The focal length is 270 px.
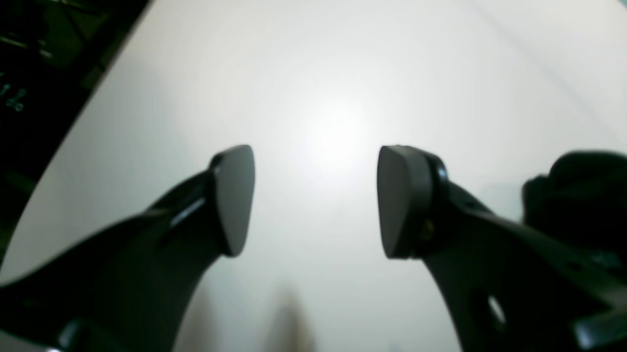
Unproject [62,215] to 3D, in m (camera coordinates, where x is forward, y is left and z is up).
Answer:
(0.230, 0.225, -0.032)

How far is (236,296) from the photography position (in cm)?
21.9

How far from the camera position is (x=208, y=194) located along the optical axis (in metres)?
0.079

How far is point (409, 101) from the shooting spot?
0.920ft

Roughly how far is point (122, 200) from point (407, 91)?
29.7cm

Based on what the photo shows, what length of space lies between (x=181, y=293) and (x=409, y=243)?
6.9cm

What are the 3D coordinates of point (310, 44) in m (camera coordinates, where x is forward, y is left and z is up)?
(0.298, 0.009, 0.151)

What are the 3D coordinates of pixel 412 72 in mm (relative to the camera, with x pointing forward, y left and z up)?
(292, -103, 118)

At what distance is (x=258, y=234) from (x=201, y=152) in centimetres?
9.8

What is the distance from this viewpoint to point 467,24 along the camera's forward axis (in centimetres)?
31.5

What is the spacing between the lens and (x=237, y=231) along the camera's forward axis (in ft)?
0.309

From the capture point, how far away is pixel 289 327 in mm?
214

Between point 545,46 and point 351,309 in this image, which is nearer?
point 351,309

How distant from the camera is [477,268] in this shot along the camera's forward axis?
2.68 inches

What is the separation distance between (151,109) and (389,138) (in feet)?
0.789

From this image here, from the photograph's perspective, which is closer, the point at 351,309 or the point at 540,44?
the point at 351,309

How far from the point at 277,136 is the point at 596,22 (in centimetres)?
42.5

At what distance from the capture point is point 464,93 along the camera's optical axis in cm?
28.6

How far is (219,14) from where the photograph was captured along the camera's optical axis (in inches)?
12.02

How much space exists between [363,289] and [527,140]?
22.7 cm
